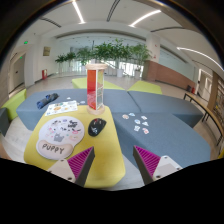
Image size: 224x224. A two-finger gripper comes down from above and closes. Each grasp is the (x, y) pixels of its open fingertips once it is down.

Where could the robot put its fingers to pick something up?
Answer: [[88, 124], [105, 131]]

